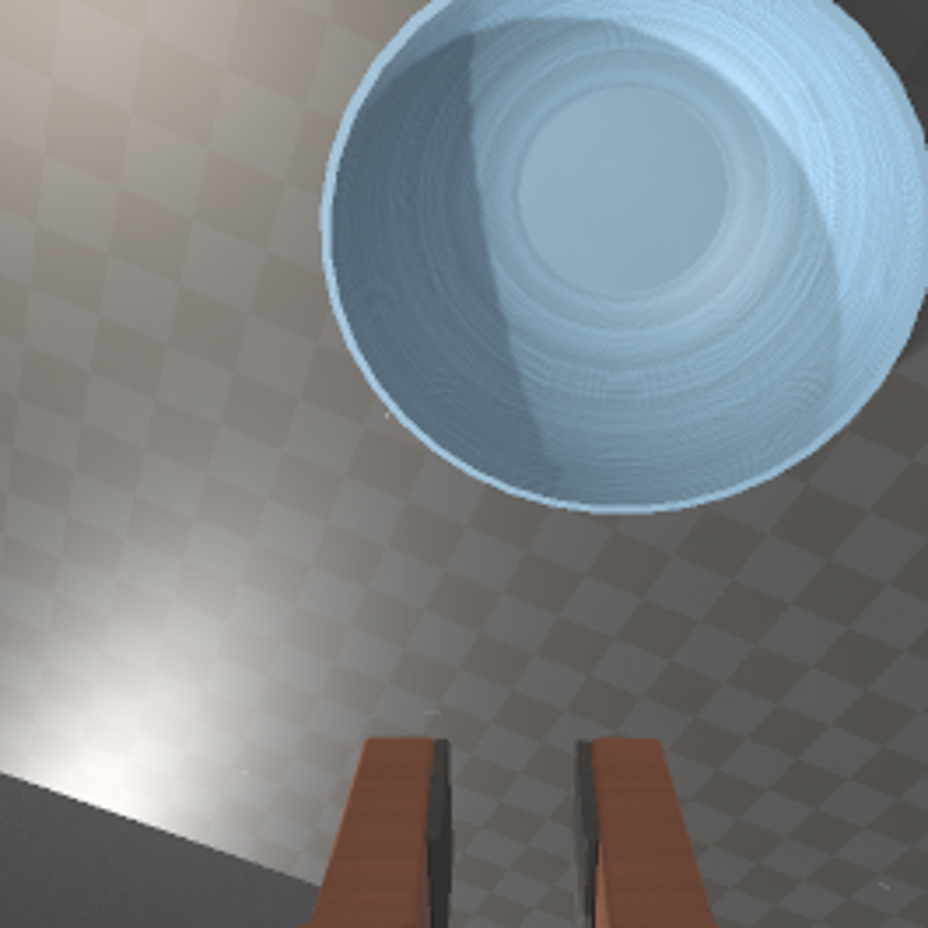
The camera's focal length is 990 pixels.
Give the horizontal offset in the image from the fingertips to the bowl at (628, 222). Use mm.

It's 40 mm to the right.

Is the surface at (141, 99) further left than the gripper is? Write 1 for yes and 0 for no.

1

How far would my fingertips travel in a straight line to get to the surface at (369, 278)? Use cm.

About 22.7 cm.

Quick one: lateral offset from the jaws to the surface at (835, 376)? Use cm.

10.3 cm to the right, more or less.

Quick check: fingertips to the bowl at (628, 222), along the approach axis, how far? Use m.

Approx. 0.255 m.

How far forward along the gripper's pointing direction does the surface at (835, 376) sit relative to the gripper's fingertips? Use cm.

Approx. 20.3 cm.

